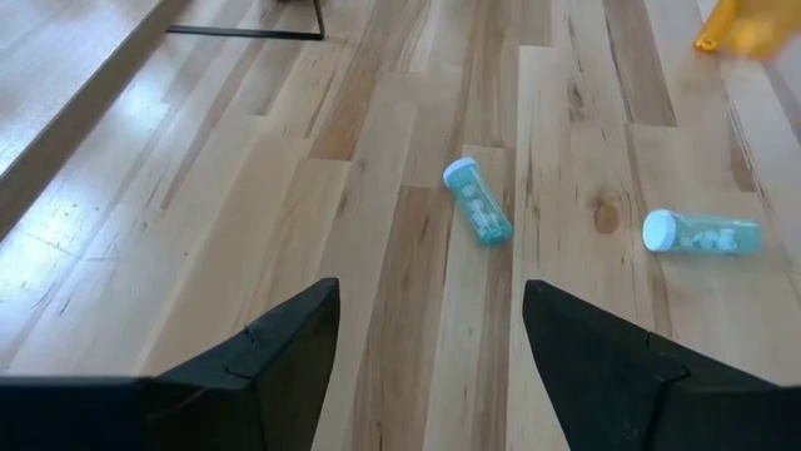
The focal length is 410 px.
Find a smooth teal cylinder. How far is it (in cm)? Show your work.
Position in the image: (477, 202)
Endpoints: (454, 161), (500, 243)
Apparent size = √((500 - 454)² + (243 - 161)²) = 94 px
Physical size ≈ 6.8 cm
Depth = focal length × physical size / apparent size = 410 × 6.8 / 94 = 29.7 cm
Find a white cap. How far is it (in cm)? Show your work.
Position in the image: (660, 221)
Endpoints: (659, 211), (659, 251)
Apparent size = 251 - 211 = 40 px
Physical size ≈ 2.6 cm
Depth = focal length × physical size / apparent size = 410 × 2.6 / 40 = 26.6 cm
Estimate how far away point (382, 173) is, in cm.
32.4
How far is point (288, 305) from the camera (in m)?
0.086
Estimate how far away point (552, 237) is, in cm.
28.5
